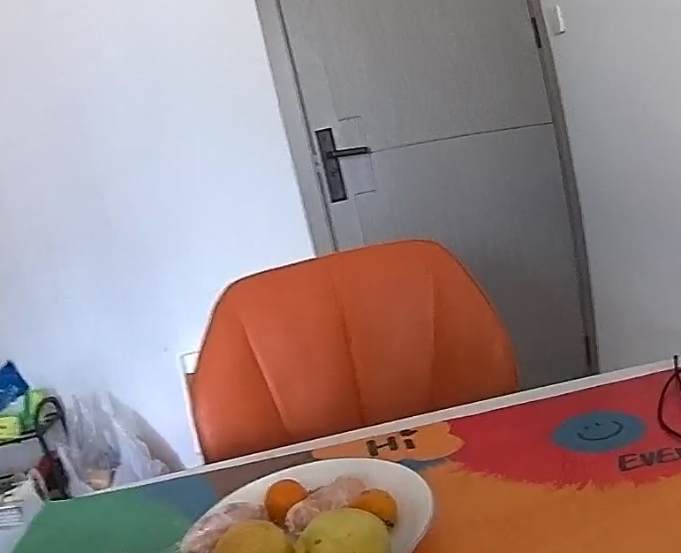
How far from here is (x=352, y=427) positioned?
3.209ft

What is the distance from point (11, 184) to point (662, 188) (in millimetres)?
1961

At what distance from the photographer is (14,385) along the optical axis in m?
2.08

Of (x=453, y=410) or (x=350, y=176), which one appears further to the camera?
(x=350, y=176)

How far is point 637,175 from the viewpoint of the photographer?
5.245ft

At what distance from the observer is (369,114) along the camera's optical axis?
2.04m

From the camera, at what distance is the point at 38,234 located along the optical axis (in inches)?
81.03

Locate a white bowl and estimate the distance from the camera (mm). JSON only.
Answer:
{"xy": [416, 518], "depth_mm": 475}

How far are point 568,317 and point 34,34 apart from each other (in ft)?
6.76

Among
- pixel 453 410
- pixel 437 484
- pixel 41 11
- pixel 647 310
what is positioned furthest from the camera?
pixel 41 11

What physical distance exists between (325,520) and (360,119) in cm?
174.6

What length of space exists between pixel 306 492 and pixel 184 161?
5.461 ft

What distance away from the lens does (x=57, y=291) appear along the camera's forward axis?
6.866 feet

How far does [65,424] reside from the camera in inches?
81.90

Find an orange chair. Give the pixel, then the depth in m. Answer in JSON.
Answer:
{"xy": [353, 346], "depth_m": 0.992}

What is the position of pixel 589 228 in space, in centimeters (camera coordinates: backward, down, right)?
(-203.0, -17.8, 79.9)

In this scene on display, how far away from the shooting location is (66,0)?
1.94 metres

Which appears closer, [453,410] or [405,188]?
[453,410]

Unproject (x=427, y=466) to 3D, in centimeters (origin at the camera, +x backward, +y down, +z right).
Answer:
(-61.5, 18.3, 8.5)
